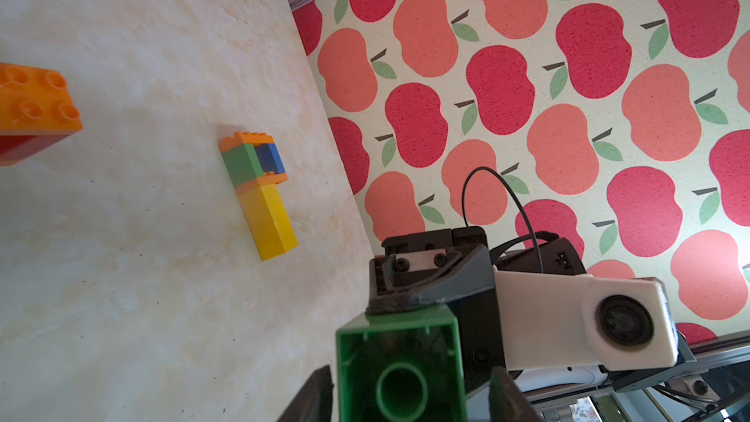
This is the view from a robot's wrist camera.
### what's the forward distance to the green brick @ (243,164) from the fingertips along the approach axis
Approx. 28.4 cm

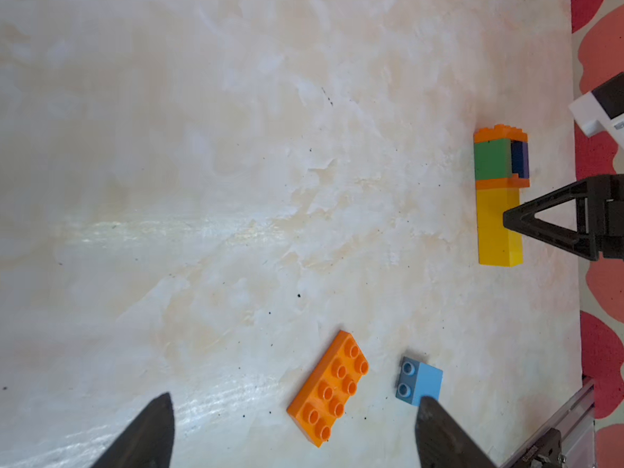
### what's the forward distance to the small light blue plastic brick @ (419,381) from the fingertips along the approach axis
Approx. 13.9 cm

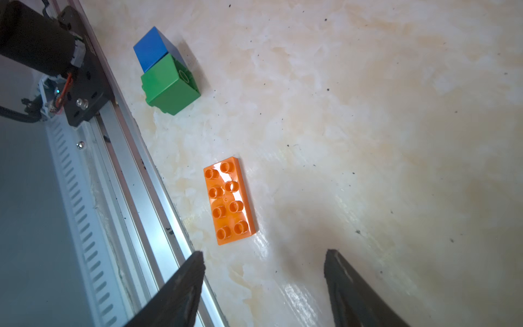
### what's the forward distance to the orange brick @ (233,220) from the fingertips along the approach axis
Approx. 5.1 cm

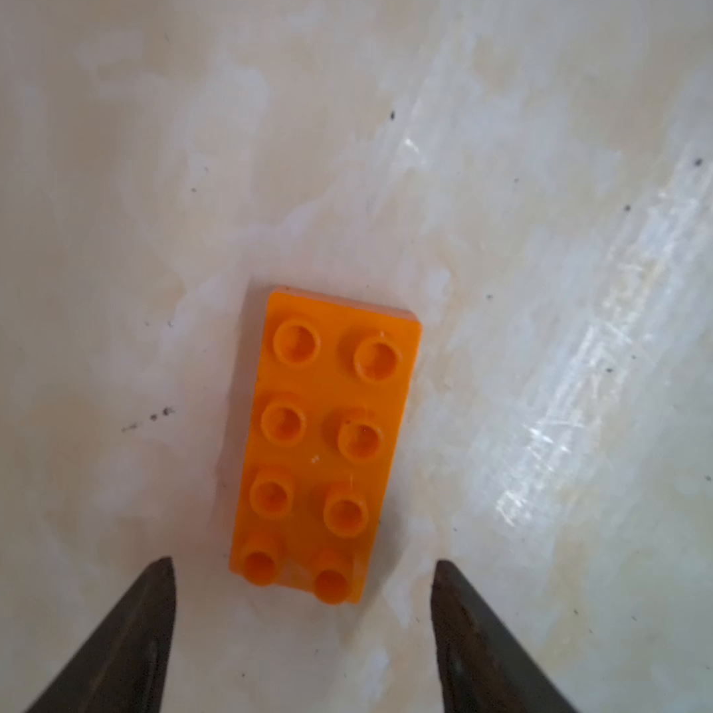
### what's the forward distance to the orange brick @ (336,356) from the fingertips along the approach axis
Approx. 1.6 cm

